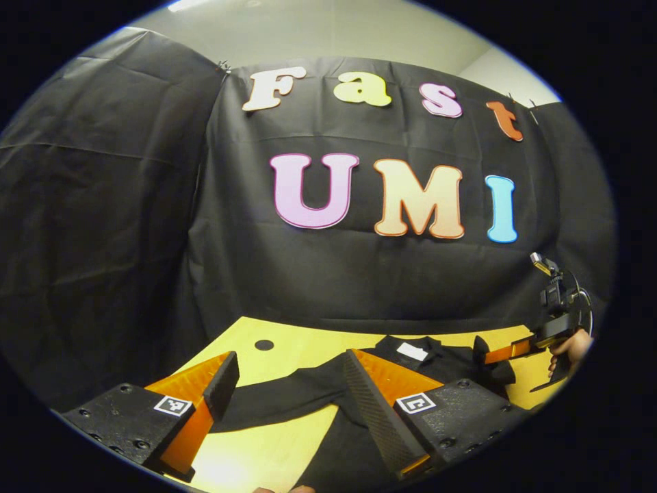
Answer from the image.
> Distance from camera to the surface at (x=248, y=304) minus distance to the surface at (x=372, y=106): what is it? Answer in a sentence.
The surface at (x=248, y=304) is 177 mm farther back.
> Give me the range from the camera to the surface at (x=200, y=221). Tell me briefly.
Around 752 mm.
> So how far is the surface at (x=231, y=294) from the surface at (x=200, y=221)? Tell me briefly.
~368 mm
